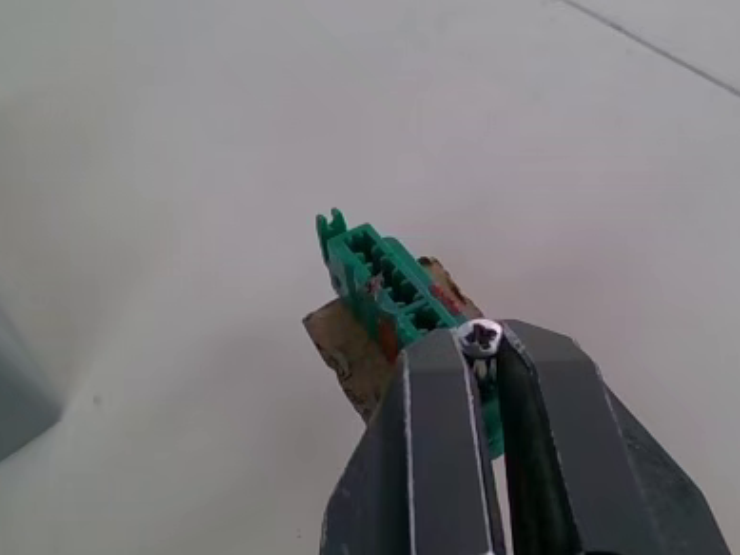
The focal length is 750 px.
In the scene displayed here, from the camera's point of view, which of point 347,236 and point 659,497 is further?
point 347,236

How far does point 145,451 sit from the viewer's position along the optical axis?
6.08 inches

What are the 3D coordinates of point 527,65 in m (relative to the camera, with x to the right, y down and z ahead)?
(0.045, -0.060, 0.213)

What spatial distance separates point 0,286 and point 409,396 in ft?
0.471

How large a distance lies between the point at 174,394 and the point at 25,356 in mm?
34

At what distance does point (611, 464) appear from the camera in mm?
66

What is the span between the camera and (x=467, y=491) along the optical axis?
0.065 metres

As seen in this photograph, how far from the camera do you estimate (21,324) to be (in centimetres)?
17.8

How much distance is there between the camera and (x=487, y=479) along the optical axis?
67mm

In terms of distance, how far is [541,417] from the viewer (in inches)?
2.83

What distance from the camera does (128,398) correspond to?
0.163m

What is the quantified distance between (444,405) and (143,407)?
103 millimetres

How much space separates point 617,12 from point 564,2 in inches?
0.64

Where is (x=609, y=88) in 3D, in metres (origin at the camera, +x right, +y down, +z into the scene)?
(0.066, -0.052, 0.205)

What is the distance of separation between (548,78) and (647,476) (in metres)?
0.162

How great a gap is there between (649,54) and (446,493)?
18.2 centimetres

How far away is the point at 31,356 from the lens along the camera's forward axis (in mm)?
167

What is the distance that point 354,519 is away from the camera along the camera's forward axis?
0.065 m

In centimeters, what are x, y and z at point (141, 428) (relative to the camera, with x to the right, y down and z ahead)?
(-4.8, 3.2, 15.8)

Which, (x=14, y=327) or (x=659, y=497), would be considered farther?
(x=14, y=327)
